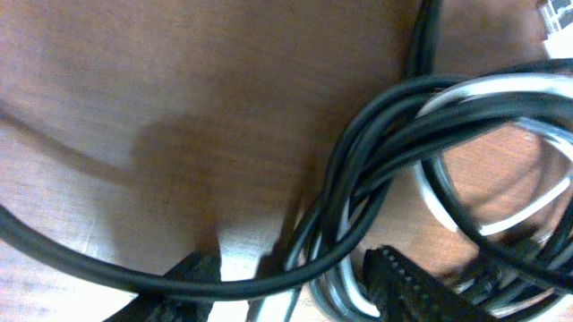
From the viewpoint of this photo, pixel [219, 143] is 8.9 cm away.
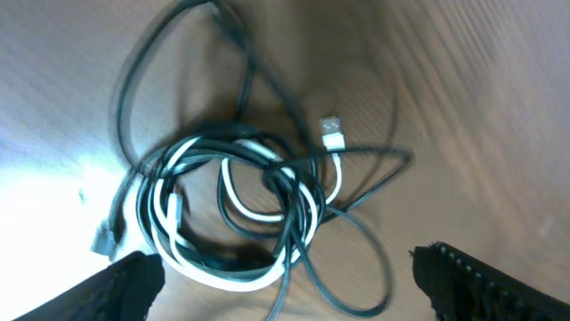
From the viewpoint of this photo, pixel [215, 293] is 21.8 cm away.
